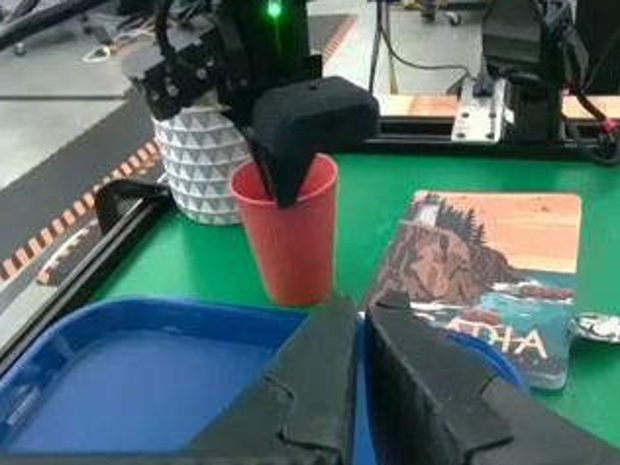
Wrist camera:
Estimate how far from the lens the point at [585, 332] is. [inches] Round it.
20
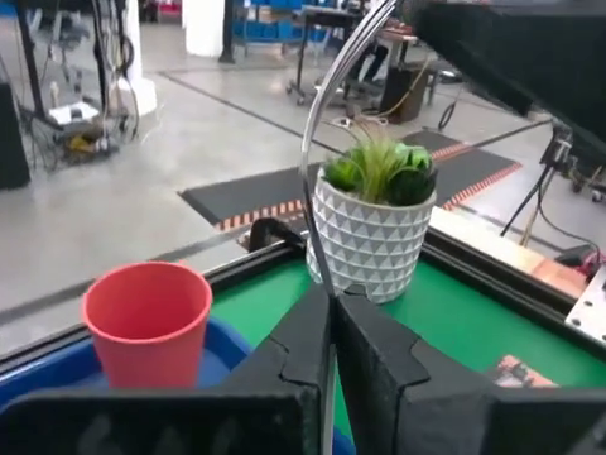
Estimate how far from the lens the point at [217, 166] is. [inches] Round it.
127
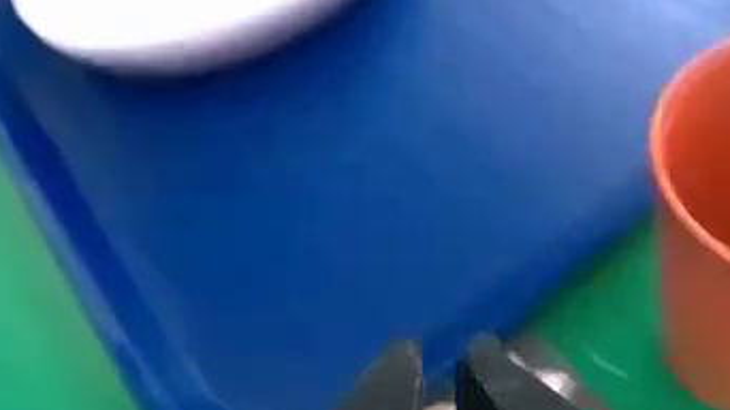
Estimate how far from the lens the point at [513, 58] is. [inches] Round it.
14
